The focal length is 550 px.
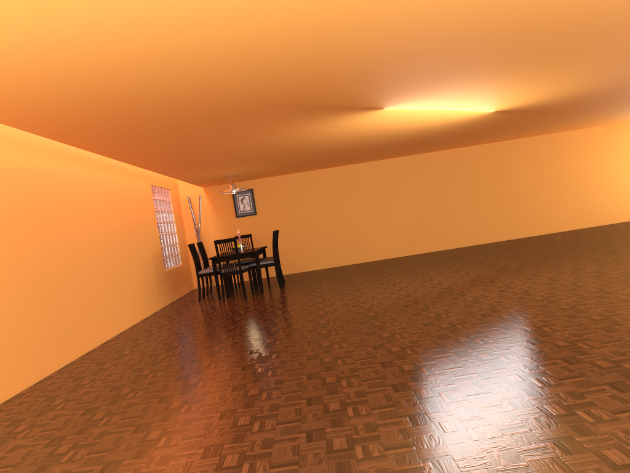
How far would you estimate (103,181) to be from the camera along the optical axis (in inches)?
234

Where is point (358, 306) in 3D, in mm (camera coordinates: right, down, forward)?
(412, 654, 5110)

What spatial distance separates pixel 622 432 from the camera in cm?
183

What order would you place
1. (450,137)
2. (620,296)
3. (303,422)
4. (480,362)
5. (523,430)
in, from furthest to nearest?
(450,137)
(620,296)
(480,362)
(303,422)
(523,430)

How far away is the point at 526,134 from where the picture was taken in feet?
29.4

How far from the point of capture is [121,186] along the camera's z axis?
6.51m

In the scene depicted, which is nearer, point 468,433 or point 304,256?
point 468,433

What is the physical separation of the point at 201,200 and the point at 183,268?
1.29 metres

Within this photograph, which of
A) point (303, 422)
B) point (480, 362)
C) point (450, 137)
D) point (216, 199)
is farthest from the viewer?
point (216, 199)

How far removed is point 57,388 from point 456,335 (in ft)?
8.82

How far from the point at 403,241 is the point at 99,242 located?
214 inches

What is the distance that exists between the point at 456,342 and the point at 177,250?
630 cm

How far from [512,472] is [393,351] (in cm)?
163

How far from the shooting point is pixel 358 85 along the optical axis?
368 cm

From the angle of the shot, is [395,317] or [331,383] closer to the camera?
[331,383]

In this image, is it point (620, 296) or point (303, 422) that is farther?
point (620, 296)

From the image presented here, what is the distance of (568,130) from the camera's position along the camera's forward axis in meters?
9.32

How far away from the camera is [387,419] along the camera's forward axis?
2.26m

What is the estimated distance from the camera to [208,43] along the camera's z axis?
8.02 ft

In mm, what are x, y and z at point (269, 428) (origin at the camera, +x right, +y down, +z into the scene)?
(-195, 830, 2356)

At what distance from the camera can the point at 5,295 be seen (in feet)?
12.4

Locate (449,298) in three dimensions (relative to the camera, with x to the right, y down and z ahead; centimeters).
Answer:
(118, 54, 480)

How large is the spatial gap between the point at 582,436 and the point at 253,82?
244 cm
